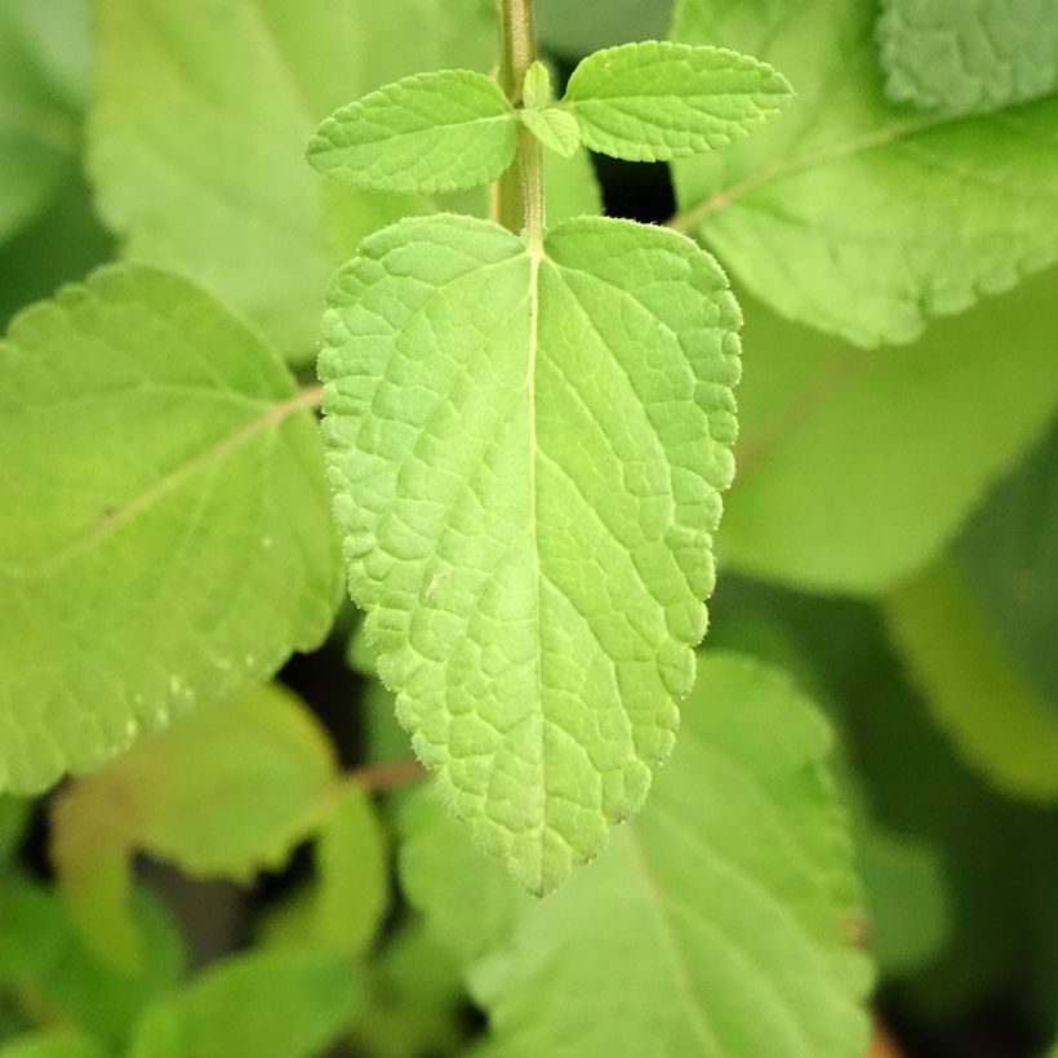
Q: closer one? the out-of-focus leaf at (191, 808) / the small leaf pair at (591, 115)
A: The small leaf pair is the nearer one.
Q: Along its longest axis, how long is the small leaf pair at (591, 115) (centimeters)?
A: Probably 3.5 centimeters.
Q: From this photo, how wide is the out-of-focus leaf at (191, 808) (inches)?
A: Around 0.7 inches, I'd say.
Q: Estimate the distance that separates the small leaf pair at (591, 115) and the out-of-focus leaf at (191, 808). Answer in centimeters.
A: About 10.2 centimeters apart.
